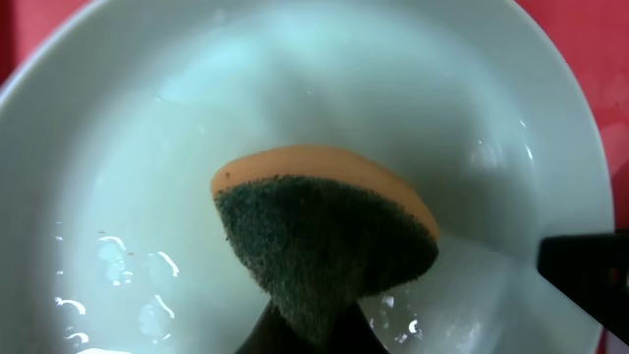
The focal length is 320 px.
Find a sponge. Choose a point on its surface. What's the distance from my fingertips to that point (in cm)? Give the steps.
Where the fingertips would meet: at (310, 291), depth ≈ 9.5 cm
Sponge: at (330, 225), depth ≈ 7.6 cm
Ahead = object depth − fingertip depth = 7.6 − 9.5 = -1.9 cm
Right of the fingertips ≈ 0.5 cm
Down from the fingertips ≈ -2.2 cm
Distance = √(ahead² + right² + down²) = √((-1.9)² + 0.5² + (-2.2)²) = 2.9 cm
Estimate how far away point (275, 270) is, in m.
0.07
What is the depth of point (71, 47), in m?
0.08
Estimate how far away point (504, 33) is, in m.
0.11
